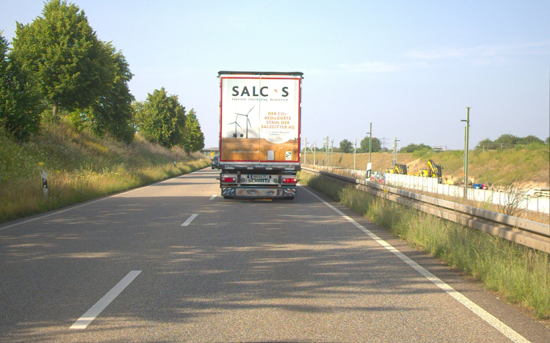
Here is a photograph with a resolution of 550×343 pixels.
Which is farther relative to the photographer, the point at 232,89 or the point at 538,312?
the point at 232,89

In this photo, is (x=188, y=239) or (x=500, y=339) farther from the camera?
(x=188, y=239)

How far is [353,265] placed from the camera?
13.6 m

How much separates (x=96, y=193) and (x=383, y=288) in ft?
73.7

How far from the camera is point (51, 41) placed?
194 ft

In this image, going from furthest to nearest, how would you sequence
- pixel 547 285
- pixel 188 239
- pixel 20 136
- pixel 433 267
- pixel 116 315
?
pixel 20 136
pixel 188 239
pixel 433 267
pixel 547 285
pixel 116 315

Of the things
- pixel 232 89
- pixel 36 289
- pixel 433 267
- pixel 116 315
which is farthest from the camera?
pixel 232 89

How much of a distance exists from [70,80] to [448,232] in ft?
150

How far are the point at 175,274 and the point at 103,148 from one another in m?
52.4

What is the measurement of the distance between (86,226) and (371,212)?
7788 mm

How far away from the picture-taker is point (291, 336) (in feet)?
26.8

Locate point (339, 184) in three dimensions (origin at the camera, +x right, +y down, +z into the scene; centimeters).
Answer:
(247, 50, 3753)

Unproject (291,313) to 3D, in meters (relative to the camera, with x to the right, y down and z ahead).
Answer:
(0.16, 1.36, 9.44)

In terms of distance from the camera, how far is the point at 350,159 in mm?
42723

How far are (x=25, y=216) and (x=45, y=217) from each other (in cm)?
51

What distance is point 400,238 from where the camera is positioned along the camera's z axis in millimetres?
17931

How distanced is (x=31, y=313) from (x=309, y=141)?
20.5 meters

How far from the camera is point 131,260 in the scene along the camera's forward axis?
45.4ft

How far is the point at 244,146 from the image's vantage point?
29.5 metres

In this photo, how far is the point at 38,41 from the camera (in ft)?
194

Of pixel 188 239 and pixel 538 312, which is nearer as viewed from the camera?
pixel 538 312

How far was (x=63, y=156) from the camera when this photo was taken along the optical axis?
47.0 meters

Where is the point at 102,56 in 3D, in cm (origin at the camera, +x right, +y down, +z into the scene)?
(-1054, -703, 6009)
